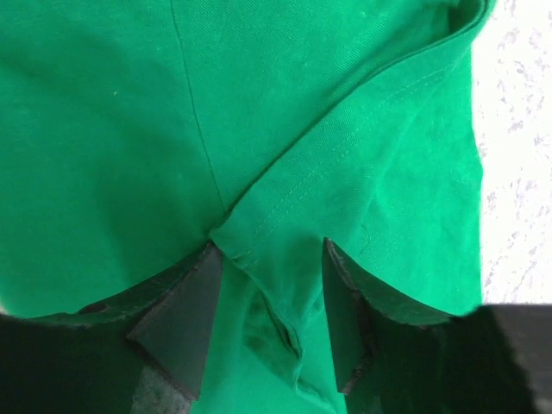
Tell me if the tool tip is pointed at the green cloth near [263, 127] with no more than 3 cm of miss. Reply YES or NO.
NO

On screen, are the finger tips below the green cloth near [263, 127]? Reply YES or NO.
YES

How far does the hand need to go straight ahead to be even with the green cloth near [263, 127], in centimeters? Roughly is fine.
3 cm

